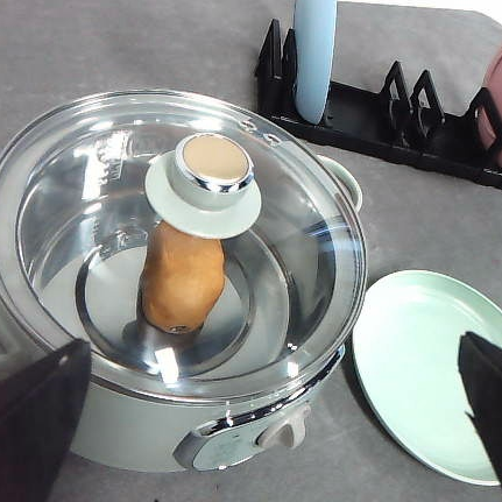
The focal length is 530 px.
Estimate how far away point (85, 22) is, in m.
0.663
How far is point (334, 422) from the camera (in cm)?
43.9
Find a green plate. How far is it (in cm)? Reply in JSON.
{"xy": [416, 315], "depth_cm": 53.8}
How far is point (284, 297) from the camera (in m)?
0.447
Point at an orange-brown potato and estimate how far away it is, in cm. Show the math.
Pixel: (183, 268)
Endpoints: (143, 269), (219, 294)
Apparent size = sqrt((219 - 143)^2 + (294 - 269)^2) = 80 px
True size: about 5.7 cm
Depth = focal length * true size / apparent size = 530 * 5.7 / 80 = 37.8 cm
